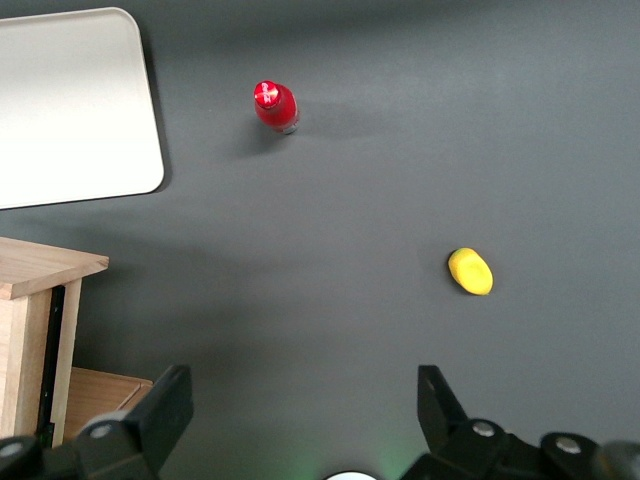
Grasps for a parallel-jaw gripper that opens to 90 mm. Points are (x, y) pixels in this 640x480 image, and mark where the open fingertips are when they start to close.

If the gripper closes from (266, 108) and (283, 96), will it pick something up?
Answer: No

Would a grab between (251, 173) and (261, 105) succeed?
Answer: No

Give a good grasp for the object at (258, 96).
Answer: [[254, 115], [295, 90]]

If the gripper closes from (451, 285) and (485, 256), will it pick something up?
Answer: Yes

